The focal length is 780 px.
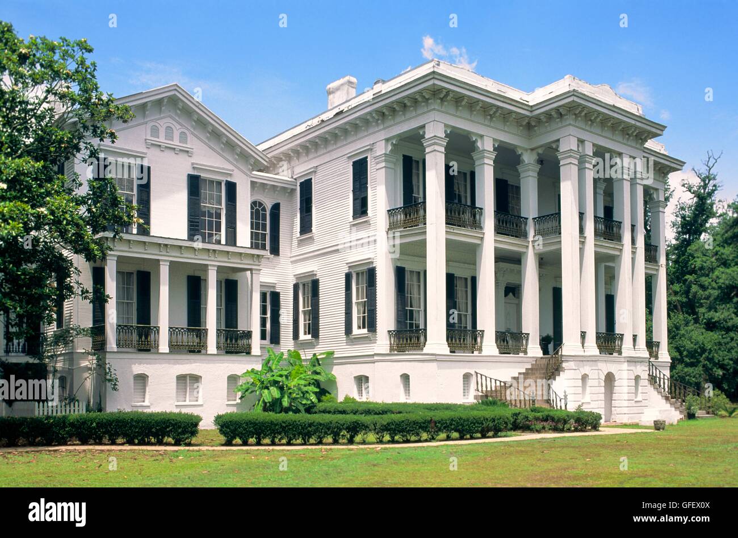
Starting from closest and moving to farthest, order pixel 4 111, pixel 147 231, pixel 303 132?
pixel 4 111, pixel 147 231, pixel 303 132

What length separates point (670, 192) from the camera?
178ft

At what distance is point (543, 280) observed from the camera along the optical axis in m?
35.9

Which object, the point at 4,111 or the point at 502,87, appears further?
the point at 502,87

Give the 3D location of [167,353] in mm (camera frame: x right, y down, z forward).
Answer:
(-7058, 2938, 27344)

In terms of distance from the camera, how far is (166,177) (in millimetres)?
28703

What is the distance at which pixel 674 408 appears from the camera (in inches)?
1282

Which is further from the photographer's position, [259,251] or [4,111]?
[259,251]

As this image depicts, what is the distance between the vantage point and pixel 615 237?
109ft

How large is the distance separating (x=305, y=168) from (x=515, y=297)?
10966 mm

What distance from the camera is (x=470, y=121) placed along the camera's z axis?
96.6 feet

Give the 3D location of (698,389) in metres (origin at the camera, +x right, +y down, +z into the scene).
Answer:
(18.35, 6.70, 43.53)

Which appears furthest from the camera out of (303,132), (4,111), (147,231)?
(303,132)

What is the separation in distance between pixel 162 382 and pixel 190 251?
4.77 metres

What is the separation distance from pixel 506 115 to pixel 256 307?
40.1 feet

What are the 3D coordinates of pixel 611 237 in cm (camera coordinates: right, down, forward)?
(1027, -135, 3309)

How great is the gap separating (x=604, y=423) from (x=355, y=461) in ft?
57.8

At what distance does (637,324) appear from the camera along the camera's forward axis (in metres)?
33.5

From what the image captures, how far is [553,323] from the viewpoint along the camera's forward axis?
35.9m

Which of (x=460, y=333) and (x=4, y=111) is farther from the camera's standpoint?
(x=460, y=333)

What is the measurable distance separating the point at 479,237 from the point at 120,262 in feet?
43.2

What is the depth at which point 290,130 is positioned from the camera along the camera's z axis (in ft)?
120
